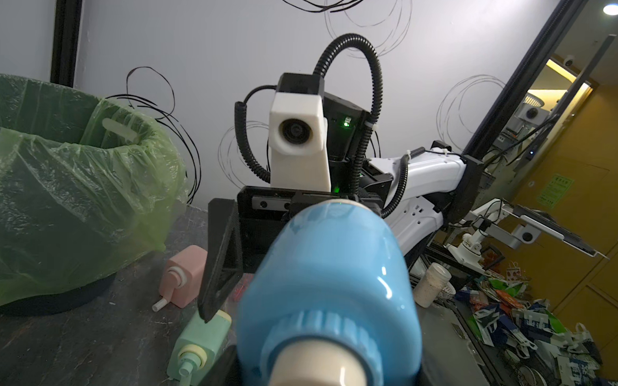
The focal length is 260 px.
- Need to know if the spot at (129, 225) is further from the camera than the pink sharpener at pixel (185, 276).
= No.
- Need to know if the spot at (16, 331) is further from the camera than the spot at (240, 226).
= Yes.
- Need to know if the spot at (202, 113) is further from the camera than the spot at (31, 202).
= Yes.
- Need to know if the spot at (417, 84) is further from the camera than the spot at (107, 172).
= Yes.
